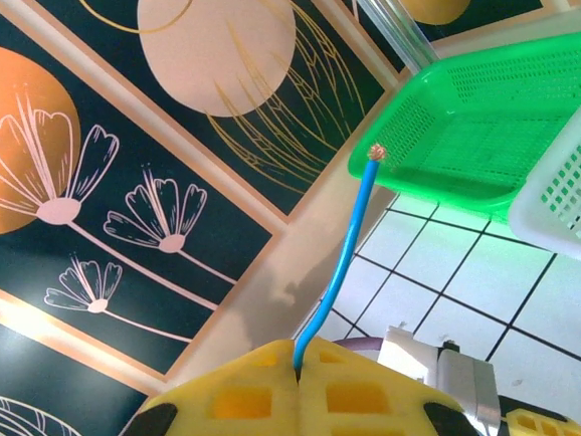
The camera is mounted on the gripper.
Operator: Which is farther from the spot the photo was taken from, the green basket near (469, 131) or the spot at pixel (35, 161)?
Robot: the green basket near (469, 131)
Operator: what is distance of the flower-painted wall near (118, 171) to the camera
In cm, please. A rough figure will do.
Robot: 60 centimeters
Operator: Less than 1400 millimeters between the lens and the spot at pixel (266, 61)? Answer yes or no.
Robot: yes
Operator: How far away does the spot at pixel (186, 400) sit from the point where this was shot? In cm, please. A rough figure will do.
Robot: 7 centimeters
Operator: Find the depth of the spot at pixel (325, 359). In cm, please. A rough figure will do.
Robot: 8 centimeters
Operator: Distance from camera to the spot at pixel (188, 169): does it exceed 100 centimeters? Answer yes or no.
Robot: no
